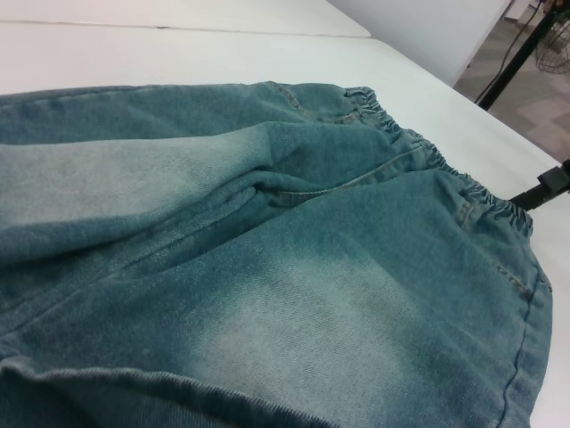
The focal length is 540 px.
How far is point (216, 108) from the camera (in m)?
0.44
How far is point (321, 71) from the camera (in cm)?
65.1
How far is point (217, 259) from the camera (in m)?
0.28
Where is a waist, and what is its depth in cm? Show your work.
Location: (427, 156)
Endpoints: (346, 91), (528, 235)
Span in pixels = √((528 − 346)² + (235 − 91)²) = 232 px
Actual span ≈ 22.0 cm
Distance = focal length × actual span / span in pixels = 540 × 22.0 / 232 = 51.2 cm
